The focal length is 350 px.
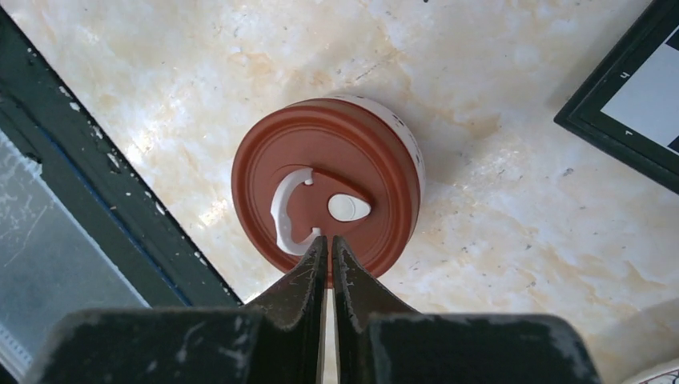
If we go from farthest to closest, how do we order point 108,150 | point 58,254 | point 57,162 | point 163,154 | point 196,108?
1. point 58,254
2. point 57,162
3. point 108,150
4. point 163,154
5. point 196,108

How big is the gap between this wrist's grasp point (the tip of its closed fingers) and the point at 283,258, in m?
0.086

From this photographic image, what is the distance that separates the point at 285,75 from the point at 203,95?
0.077 metres

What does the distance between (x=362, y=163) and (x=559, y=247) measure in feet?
0.489

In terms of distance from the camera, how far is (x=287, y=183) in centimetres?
18.6

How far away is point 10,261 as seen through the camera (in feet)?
1.537

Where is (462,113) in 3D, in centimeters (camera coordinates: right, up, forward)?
(7.7, 5.1, 21.7)

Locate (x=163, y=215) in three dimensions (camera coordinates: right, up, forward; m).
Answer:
(-0.175, -0.021, 0.343)

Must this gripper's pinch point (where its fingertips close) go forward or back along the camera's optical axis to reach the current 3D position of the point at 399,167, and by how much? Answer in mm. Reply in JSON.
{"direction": "forward", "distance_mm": 30}

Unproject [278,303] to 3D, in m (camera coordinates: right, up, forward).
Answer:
(-0.014, -0.024, 0.077)

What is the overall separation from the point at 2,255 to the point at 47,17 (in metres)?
0.358

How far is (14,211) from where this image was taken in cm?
42.2

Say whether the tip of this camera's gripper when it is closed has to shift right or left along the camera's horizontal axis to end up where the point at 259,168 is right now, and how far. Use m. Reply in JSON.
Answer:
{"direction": "left", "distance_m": 0.044}

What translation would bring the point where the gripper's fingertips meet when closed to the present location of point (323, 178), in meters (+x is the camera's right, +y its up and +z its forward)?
(-0.005, 0.029, 0.043)

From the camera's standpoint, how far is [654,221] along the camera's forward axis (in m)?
0.203

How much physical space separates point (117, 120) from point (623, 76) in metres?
0.378

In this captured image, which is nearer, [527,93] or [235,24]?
[527,93]

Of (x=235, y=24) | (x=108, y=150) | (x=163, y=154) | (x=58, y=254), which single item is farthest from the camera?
(x=58, y=254)

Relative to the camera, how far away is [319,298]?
82 mm

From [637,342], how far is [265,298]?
0.905 feet

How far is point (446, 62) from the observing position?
0.210 m

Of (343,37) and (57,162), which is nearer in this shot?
(343,37)

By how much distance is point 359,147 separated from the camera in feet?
0.594

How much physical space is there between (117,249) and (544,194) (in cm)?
41.5

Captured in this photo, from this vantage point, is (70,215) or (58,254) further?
(58,254)

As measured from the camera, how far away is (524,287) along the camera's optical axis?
24.5cm

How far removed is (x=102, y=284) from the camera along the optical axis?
41.5 cm
